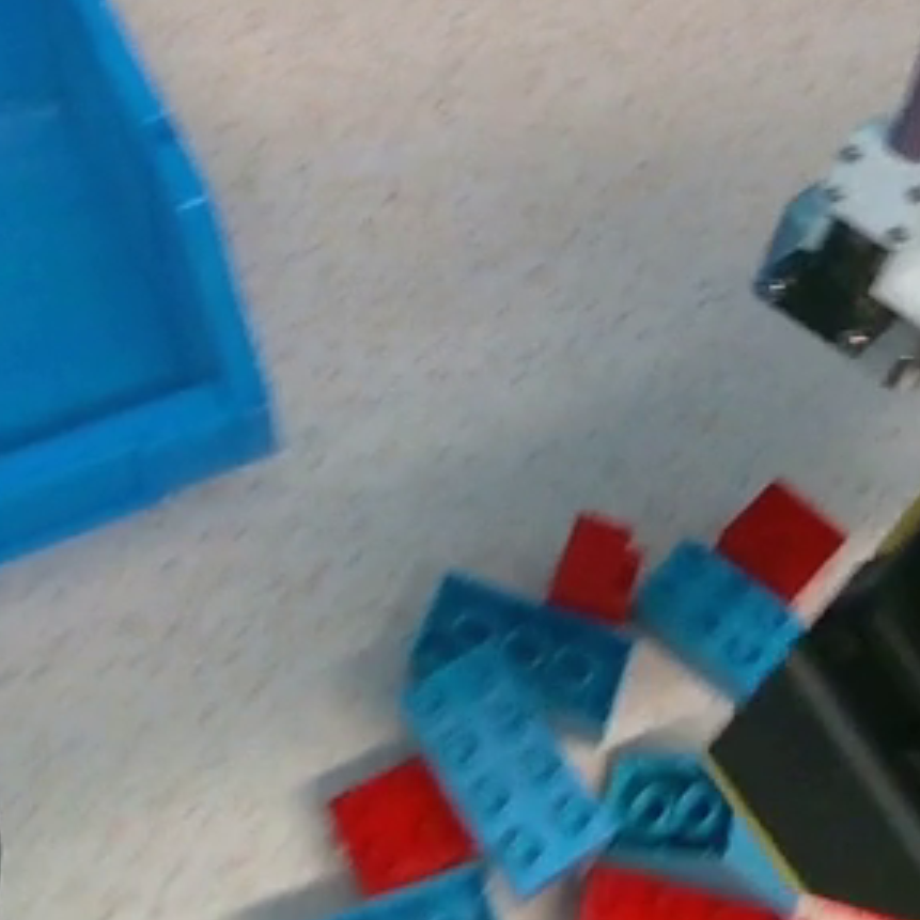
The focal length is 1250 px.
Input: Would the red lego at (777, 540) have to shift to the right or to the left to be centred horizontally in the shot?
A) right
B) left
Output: B) left
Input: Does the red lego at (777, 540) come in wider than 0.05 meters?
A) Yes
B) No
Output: B) No
